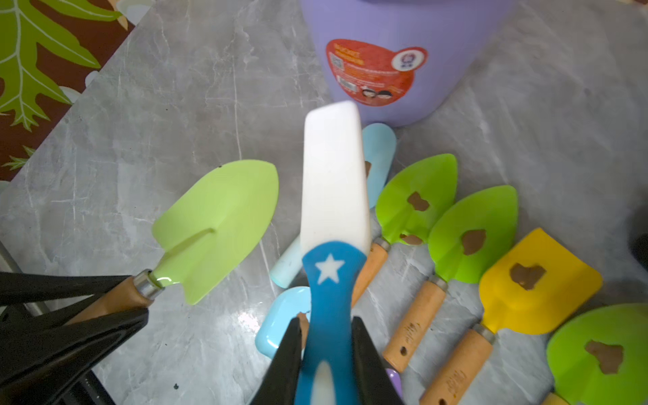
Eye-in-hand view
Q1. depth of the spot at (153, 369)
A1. 26.7 cm

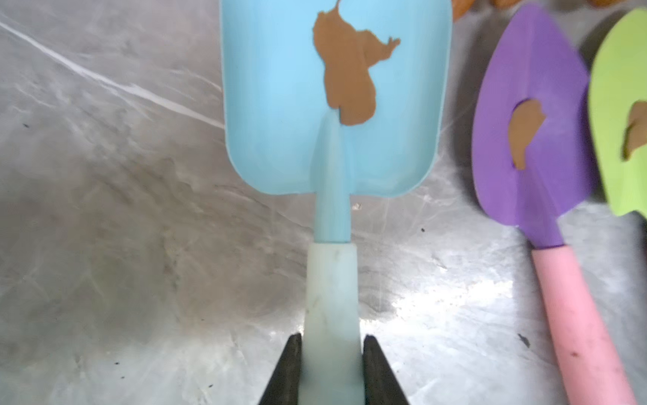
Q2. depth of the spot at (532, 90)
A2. 13.1 cm

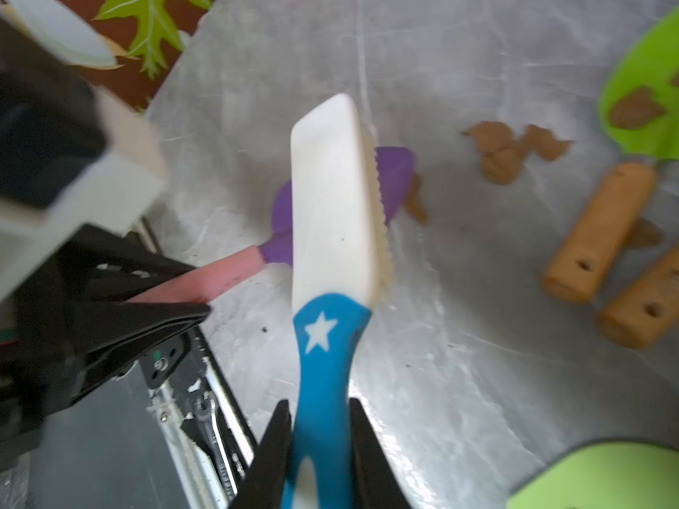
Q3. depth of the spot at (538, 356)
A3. 18.9 cm

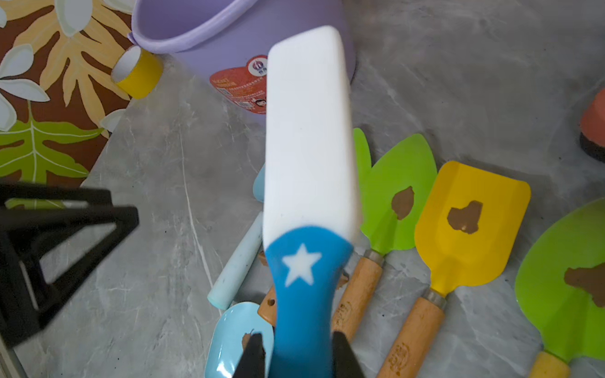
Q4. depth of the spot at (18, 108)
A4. 51.6 cm

